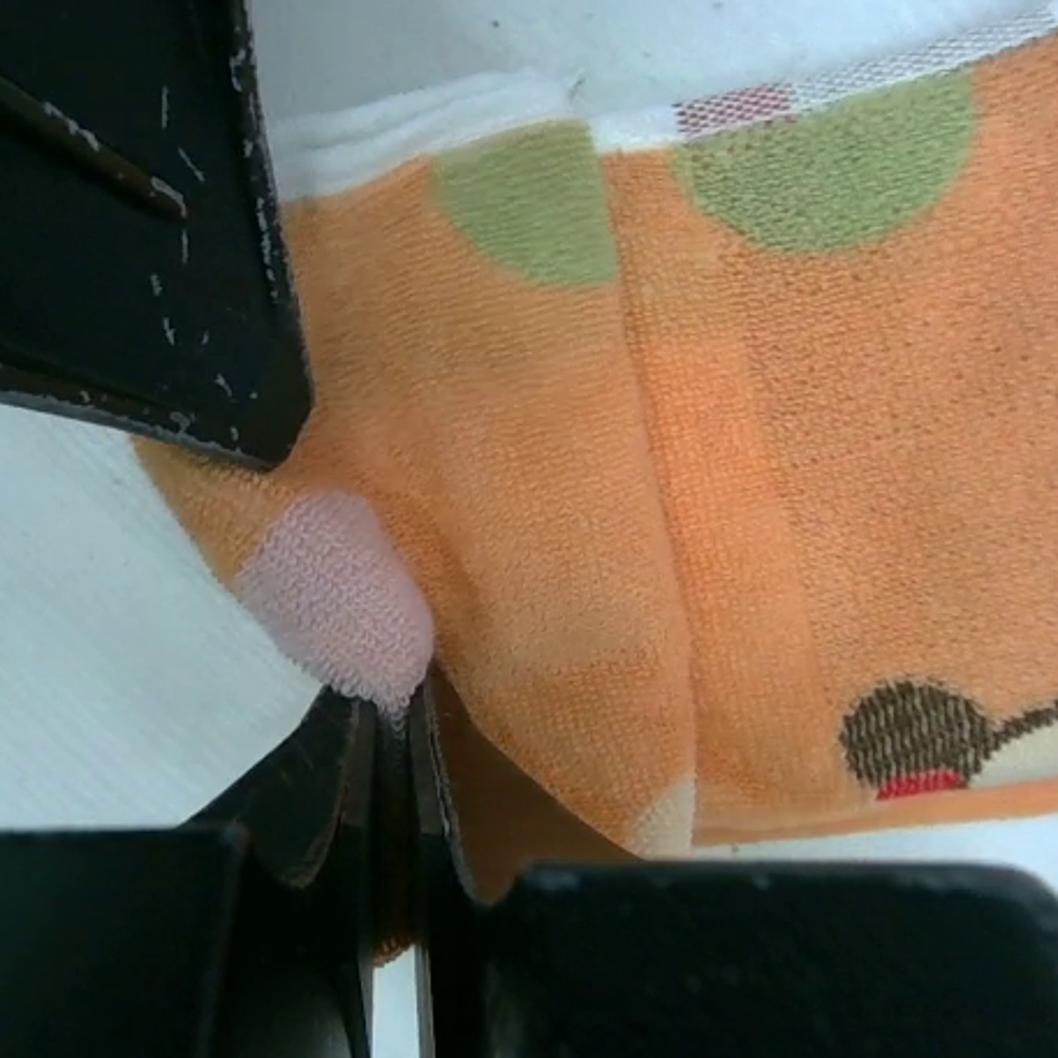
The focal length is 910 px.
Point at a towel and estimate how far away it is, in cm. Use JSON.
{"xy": [711, 438], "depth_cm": 15.6}
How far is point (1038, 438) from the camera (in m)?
0.153
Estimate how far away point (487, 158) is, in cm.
14.0
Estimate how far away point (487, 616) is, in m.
0.142
